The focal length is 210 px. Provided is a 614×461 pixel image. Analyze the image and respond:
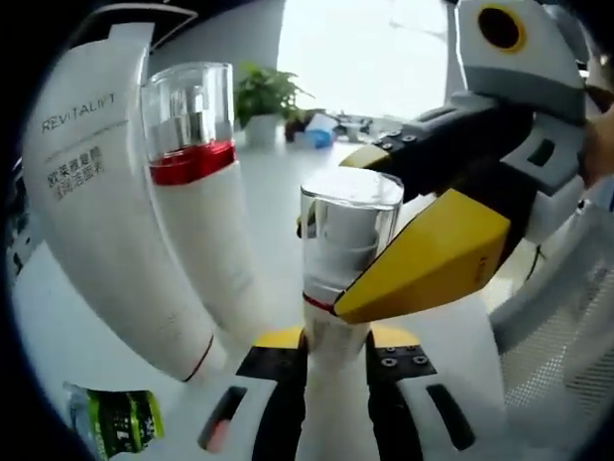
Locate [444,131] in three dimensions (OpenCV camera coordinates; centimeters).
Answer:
(6.0, -4.5, 7.1)

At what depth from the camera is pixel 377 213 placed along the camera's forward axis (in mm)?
52

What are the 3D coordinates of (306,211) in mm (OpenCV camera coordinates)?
(0, -6, 61)

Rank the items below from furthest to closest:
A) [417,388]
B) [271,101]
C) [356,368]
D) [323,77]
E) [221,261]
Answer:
[323,77] → [271,101] → [356,368] → [221,261] → [417,388]

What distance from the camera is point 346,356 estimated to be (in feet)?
0.292

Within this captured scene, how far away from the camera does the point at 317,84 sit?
5.737 feet

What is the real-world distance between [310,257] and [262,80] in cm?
86.2

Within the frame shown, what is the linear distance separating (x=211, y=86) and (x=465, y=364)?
23.4 cm

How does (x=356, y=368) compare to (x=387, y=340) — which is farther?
(x=356, y=368)

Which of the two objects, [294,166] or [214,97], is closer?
[214,97]

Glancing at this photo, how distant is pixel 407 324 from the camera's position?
14.3cm

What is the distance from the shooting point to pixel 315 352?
0.093 m

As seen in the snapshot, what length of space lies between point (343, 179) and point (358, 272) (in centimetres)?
2.8

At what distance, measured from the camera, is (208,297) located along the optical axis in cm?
10.1

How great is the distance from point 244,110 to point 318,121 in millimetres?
287

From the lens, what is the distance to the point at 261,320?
141 millimetres

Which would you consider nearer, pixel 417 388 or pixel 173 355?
pixel 417 388

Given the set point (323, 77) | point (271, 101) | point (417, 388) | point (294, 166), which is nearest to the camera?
point (417, 388)

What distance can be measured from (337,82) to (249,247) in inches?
85.08

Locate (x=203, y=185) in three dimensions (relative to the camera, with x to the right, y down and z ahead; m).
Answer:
(-0.042, -0.018, 0.076)

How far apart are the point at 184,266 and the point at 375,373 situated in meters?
0.096

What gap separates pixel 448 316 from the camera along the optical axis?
14.3 cm

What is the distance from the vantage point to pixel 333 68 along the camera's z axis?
63.29 inches
